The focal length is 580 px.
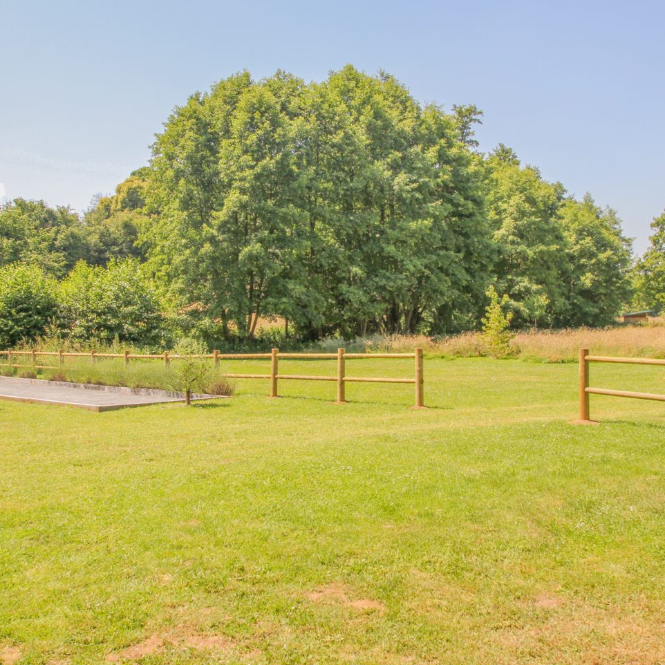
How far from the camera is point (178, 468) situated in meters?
6.30

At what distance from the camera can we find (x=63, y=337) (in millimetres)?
25647

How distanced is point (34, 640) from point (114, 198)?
81.4 m

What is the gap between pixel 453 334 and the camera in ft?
115

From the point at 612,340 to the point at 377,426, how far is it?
1708 cm

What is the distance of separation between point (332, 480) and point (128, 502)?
1898mm

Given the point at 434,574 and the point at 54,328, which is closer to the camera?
the point at 434,574

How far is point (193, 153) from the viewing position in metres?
29.1

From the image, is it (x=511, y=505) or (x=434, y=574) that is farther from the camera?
(x=511, y=505)

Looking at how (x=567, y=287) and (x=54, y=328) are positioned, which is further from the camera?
(x=567, y=287)

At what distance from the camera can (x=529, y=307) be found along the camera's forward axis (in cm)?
3532

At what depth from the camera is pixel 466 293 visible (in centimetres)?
3536

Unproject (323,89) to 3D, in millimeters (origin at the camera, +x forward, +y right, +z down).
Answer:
(33269, -533, -13963)

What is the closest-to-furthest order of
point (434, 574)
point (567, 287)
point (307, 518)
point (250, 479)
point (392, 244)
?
1. point (434, 574)
2. point (307, 518)
3. point (250, 479)
4. point (392, 244)
5. point (567, 287)

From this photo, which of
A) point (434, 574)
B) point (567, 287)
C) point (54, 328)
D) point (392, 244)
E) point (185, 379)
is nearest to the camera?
point (434, 574)

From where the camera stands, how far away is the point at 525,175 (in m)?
40.4

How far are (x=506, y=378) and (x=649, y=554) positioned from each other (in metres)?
12.9

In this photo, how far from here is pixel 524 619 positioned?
128 inches

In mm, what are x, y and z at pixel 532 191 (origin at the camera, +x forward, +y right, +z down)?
(39824, 13808, -9759)

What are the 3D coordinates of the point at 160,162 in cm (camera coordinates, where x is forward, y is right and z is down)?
(3252, -965, -955)

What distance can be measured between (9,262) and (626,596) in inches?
2275

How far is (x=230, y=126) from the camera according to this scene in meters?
29.5

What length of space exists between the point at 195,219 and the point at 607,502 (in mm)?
26172
